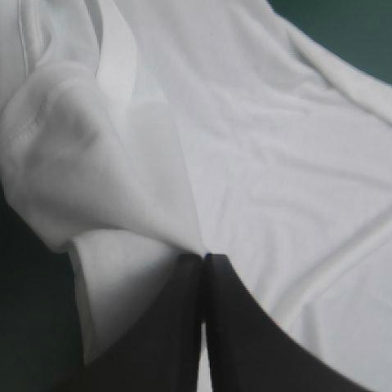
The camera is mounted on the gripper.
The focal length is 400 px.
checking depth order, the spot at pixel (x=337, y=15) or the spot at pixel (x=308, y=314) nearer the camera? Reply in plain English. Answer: The nearer to the camera, of the spot at pixel (x=337, y=15) and the spot at pixel (x=308, y=314), is the spot at pixel (x=308, y=314).
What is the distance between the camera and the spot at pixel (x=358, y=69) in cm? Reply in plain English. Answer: Along the camera's viewing axis, the spot at pixel (x=358, y=69) is 49.7 cm out.
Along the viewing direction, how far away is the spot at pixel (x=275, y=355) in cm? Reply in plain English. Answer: The depth of the spot at pixel (x=275, y=355) is 7.1 cm.
